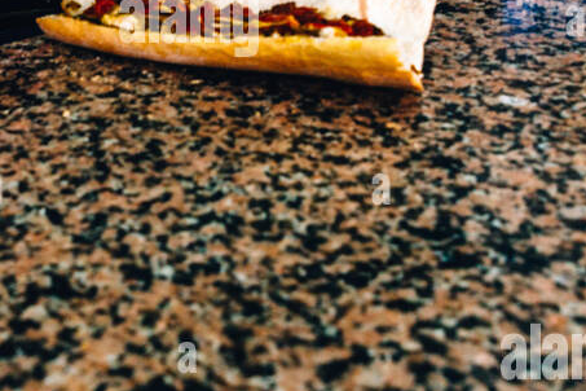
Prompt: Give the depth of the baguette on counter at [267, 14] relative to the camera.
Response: From the lens, the baguette on counter at [267, 14] is about 71.0 cm away.

